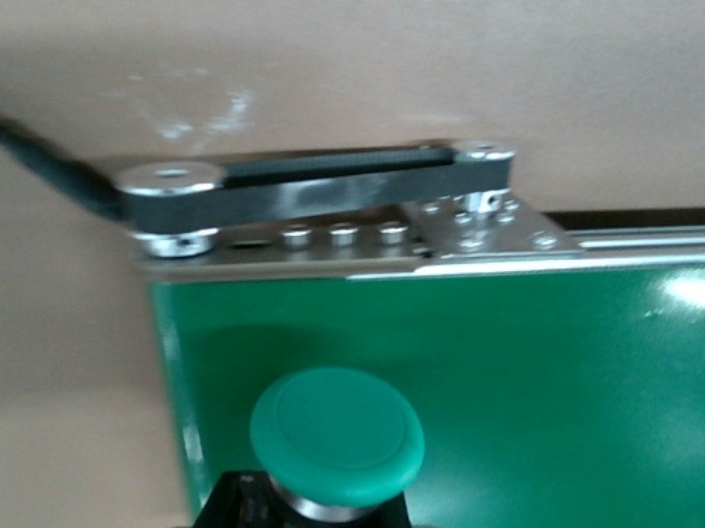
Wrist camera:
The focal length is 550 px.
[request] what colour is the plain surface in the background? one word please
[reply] beige
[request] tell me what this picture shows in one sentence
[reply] a slightly blurry close-up of a green panel with a metal edge, a black belt running around two silver pulleys, and a round green cap on a black base in front.
[request] Work out how far point (x=164, y=112) is from the camera's viewpoint. [metres] Number only.
[reply] 0.199
[request] Depth reading at point (x=117, y=517), in metres? Number only.
[reply] 0.277
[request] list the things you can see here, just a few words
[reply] green panel, black belt, silver pulleys, bolts, metal plate, round green cap
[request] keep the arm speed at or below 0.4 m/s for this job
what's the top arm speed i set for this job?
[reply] you set the top arm speed at 0.4 m/s.
